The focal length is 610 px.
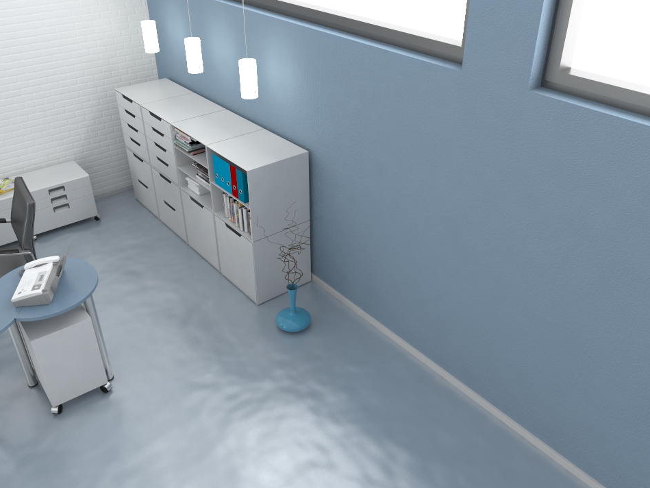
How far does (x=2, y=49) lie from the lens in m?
5.15

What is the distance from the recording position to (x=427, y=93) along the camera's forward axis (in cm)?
334

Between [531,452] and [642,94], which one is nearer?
[642,94]

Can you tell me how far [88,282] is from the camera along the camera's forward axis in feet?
12.1

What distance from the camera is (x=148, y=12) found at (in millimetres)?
5788

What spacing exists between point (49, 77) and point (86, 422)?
3300 mm

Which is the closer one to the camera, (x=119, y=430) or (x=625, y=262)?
(x=625, y=262)

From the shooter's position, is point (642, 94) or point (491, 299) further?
point (491, 299)

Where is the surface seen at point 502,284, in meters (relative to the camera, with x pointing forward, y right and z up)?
(3.37, 0.98, -0.23)

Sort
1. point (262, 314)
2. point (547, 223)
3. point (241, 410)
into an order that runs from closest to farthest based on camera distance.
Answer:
point (547, 223) → point (241, 410) → point (262, 314)

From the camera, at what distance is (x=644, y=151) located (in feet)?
8.22

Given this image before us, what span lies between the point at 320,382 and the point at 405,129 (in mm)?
1720

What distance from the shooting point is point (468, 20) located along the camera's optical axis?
2967 millimetres

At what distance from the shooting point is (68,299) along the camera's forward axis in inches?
139

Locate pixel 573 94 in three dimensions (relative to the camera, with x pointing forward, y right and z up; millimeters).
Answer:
(2769, 1128, 676)

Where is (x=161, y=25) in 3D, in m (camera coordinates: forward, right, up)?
(5.66, -1.52, 2.04)

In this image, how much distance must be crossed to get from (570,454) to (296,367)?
1.76 meters

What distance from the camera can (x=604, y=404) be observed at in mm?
3095

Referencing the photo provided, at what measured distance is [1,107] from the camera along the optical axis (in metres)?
5.33

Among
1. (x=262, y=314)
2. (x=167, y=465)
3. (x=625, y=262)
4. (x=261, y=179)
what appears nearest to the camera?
(x=625, y=262)

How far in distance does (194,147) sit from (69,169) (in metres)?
1.65

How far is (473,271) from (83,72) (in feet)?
13.6

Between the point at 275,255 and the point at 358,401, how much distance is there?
1312 millimetres
